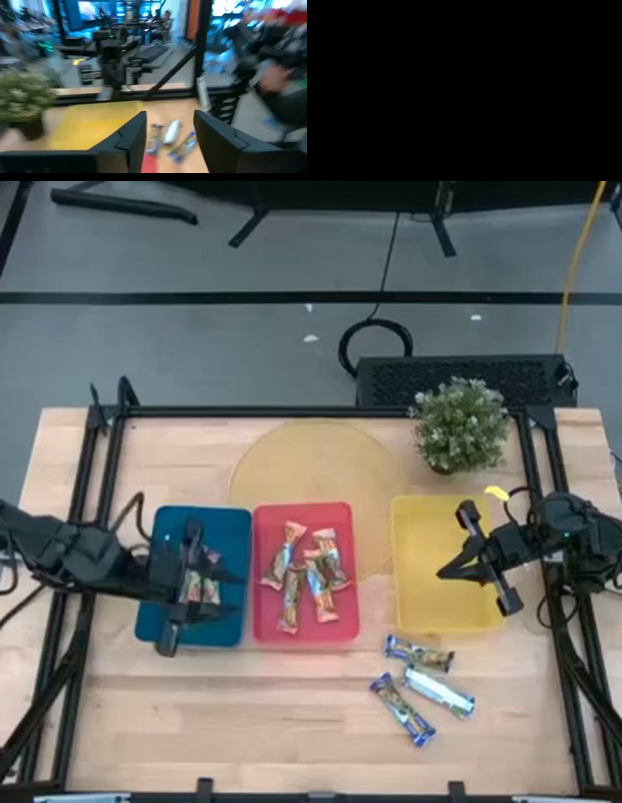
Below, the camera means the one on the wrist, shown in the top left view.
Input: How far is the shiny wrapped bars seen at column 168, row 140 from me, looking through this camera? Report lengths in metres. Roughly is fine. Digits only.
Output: 0.47
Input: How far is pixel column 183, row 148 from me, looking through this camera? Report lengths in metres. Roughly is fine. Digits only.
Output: 0.46
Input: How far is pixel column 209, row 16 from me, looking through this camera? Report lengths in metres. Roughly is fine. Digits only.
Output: 0.58
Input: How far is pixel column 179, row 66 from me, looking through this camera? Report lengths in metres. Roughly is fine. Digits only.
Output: 0.66
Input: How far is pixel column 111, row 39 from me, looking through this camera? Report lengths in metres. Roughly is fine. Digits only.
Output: 0.46
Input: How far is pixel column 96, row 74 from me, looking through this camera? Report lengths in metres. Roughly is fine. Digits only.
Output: 0.43
